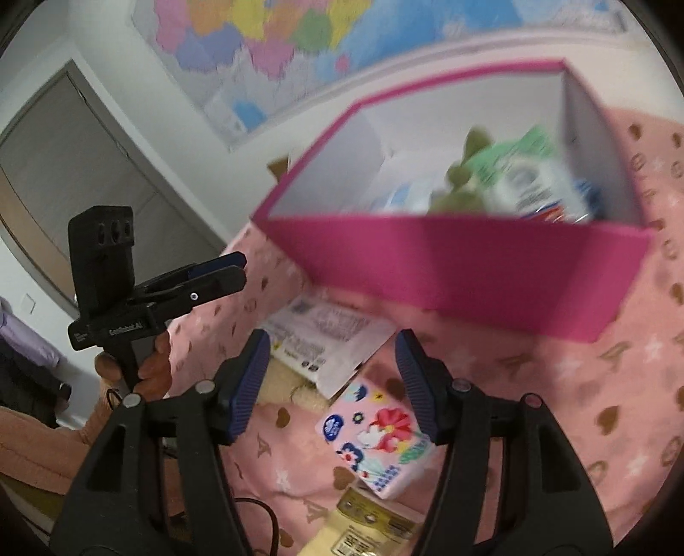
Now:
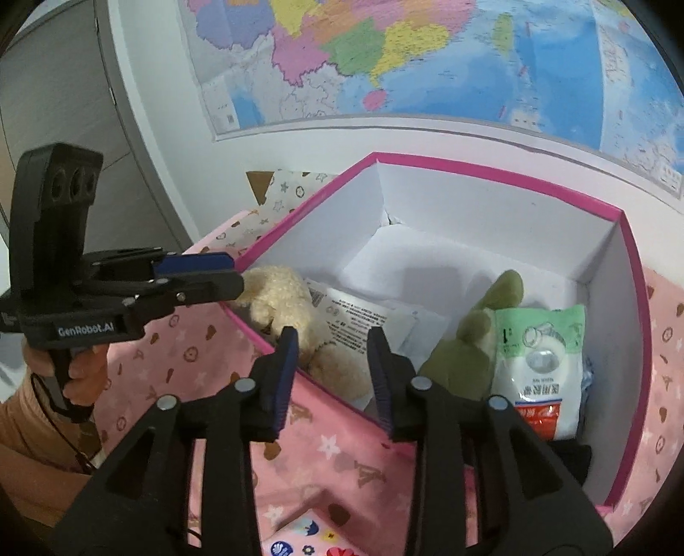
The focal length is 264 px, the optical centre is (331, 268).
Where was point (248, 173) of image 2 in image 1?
[269, 166]
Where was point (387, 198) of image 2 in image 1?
[381, 134]
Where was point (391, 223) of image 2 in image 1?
[392, 154]
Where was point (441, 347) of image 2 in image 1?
[438, 200]
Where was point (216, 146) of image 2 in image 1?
[233, 155]
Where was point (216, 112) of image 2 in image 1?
[224, 126]
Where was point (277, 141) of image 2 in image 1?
[283, 128]
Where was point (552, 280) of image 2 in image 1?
hidden
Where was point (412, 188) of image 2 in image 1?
[395, 117]
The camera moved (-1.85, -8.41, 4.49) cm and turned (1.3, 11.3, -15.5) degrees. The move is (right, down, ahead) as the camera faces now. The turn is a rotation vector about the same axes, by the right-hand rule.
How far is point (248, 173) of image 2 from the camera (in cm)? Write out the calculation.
Match in image 1: (269, 166)
Lens distortion: too large to triangulate
Depth ≈ 55.0 cm
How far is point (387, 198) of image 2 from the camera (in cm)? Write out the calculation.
Match in image 1: (381, 134)
Lens distortion: too large to triangulate
Depth ≈ 32.3 cm
